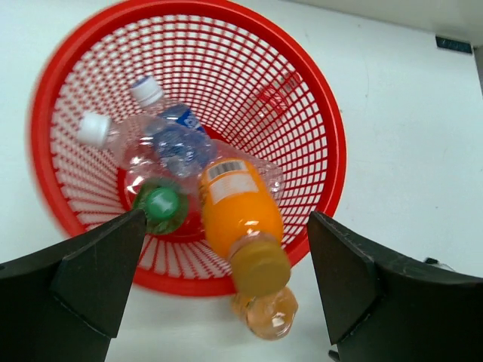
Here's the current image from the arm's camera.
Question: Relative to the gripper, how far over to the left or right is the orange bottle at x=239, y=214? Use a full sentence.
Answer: In the left-right direction, the orange bottle at x=239, y=214 is displaced from the claw by 8 millimetres to the right.

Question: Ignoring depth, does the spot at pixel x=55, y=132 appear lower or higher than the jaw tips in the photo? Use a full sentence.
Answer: The spot at pixel x=55, y=132 is higher in the photo.

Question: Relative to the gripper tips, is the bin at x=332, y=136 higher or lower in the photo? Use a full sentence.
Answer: The bin at x=332, y=136 is higher in the photo.

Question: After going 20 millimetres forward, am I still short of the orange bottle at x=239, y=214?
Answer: yes

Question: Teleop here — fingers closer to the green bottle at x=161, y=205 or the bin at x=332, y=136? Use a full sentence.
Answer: For the green bottle at x=161, y=205 versus the bin at x=332, y=136, the item nearer the tool tip is the green bottle.

